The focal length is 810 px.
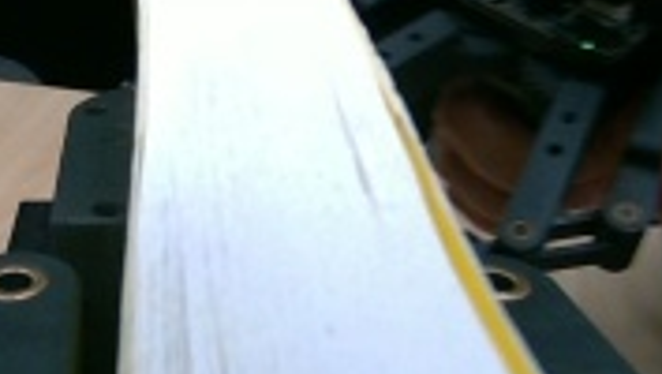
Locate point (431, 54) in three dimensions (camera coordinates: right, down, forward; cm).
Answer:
(2.5, -3.5, 22.4)

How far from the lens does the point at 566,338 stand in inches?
3.01

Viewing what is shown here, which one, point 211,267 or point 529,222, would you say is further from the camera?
point 529,222

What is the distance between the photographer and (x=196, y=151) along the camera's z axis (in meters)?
0.083

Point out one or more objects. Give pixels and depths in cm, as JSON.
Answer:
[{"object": "white page block", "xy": [256, 293], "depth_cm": 7.0}]

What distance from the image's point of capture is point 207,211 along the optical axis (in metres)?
0.077

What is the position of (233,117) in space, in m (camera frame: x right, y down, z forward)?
(-0.011, -0.007, 0.087)

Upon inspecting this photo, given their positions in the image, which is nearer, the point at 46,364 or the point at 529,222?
the point at 46,364

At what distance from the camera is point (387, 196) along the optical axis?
0.264ft

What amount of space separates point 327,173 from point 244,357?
0.023m

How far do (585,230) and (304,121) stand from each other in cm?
12.6

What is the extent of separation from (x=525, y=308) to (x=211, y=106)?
37 mm

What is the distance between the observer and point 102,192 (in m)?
0.090

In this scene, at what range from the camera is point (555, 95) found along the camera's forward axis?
215 millimetres

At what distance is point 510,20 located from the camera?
0.220m

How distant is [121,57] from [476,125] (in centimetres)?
113.6

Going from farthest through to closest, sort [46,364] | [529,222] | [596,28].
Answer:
[596,28]
[529,222]
[46,364]

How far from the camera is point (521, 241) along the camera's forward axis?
0.620 feet
